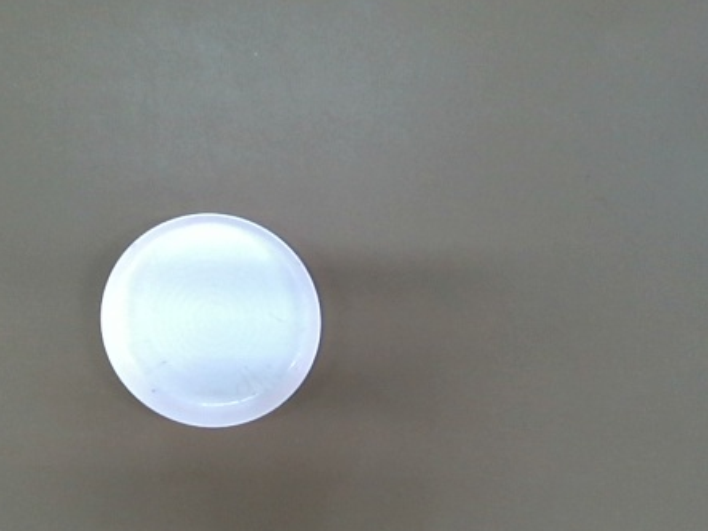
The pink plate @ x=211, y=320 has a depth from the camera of 53.2 centimetres.
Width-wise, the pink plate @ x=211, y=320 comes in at 18.6 centimetres.
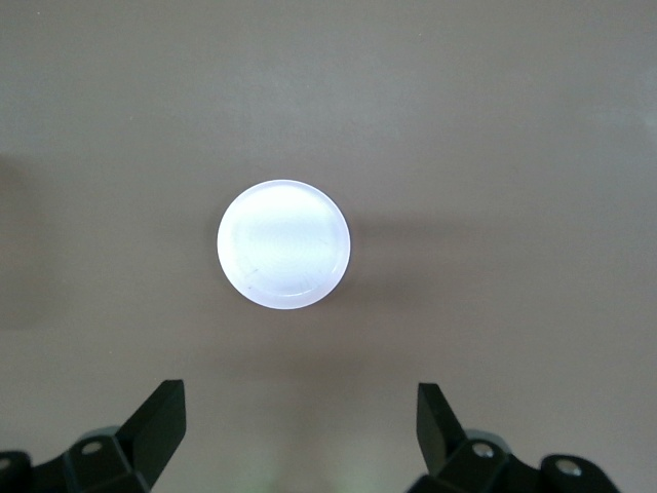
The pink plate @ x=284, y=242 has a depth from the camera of 56.6 centimetres.
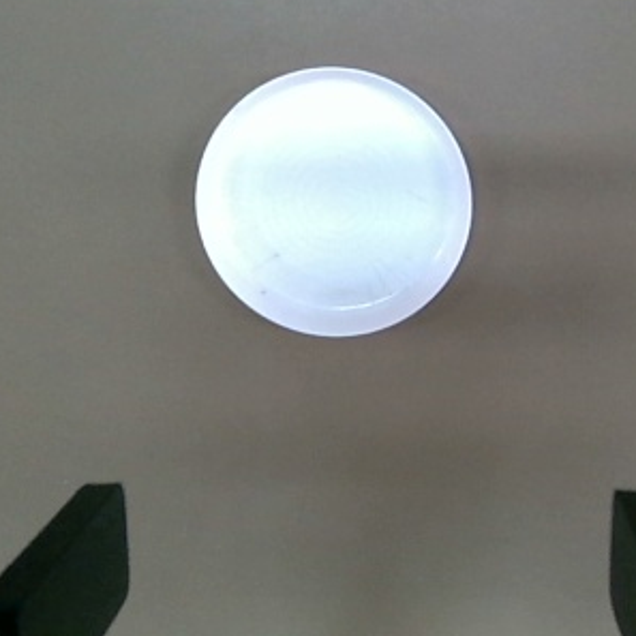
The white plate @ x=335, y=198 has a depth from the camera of 56.8 centimetres.
